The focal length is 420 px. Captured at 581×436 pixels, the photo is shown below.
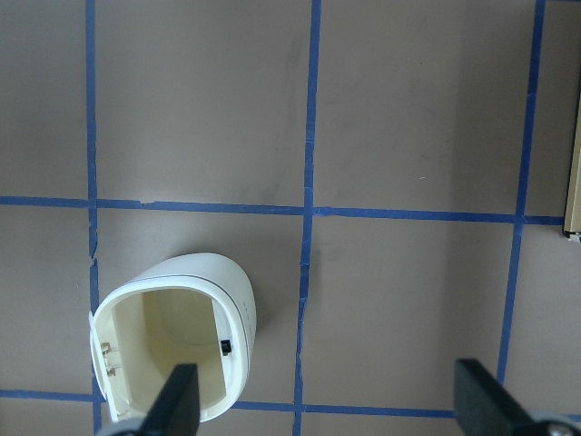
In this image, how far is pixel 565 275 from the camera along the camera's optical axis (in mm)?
474

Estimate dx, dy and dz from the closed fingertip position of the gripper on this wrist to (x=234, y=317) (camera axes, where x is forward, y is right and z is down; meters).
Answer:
(0.190, -0.062, 0.025)

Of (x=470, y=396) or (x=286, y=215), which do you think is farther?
(x=286, y=215)

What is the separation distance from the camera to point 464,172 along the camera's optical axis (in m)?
0.46

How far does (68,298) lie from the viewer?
1.605 feet

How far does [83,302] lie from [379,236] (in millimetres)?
351

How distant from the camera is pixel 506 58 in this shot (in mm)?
444

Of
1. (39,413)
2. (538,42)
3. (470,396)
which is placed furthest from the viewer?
(39,413)

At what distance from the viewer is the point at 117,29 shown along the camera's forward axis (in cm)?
44.6

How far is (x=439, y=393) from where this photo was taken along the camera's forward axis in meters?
0.50

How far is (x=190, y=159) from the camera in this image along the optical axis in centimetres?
46.5

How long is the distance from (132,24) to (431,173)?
0.36 metres

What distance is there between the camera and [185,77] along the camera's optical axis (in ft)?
1.48

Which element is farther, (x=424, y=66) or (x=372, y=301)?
(x=372, y=301)

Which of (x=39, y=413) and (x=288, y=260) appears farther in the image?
(x=39, y=413)

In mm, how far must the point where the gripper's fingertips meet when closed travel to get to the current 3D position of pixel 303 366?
356

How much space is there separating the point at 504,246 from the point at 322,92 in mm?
266

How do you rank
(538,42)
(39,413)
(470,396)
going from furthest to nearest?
(39,413) → (538,42) → (470,396)

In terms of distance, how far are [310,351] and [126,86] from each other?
363mm

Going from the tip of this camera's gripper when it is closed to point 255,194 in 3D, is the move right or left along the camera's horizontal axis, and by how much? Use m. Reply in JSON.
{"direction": "left", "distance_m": 0.056}

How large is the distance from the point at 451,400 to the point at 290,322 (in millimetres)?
213

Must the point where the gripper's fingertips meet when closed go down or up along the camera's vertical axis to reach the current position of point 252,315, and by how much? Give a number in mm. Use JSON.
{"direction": "down", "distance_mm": 43}

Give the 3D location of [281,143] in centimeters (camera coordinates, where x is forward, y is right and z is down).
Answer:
(46.1, -1.5, -7.8)

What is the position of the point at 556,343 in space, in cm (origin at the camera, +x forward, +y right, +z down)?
(48.5, 30.2, 15.0)

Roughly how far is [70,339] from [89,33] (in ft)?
1.14

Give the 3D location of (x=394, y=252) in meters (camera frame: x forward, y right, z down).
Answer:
(0.475, 0.111, 0.043)

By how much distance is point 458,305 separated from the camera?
482 millimetres
